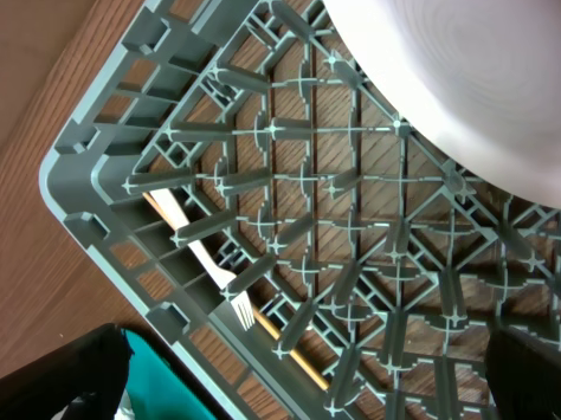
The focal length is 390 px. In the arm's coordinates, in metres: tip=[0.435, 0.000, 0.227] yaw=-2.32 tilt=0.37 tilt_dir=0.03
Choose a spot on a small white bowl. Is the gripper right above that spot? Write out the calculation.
Small white bowl: at (535, 78)
Where the gripper would land: (382, 203)
Error right in the picture: about 0.076 m
Error up in the picture: about 0.079 m
Picture right, in the arm's axes = (cos(yaw), sin(yaw)) = (cos(-2.32), sin(-2.32)) = (-0.681, -0.732)
Picture up, in the arm's axes = (-sin(yaw), cos(yaw)) = (0.732, -0.681)
Move = error right * picture right + error up * picture up = 0.076 * (-0.681, -0.732) + 0.079 * (0.732, -0.681) = (0.006, -0.109) m
New position = tip + move = (0.435, 0.000) + (0.006, -0.109) = (0.441, -0.109) m
Distance to move = sqrt(0.006^2 + (-0.109)^2) = 0.109 m
Lined up (within 0.02 m)? 0.109 >= 0.02, so no
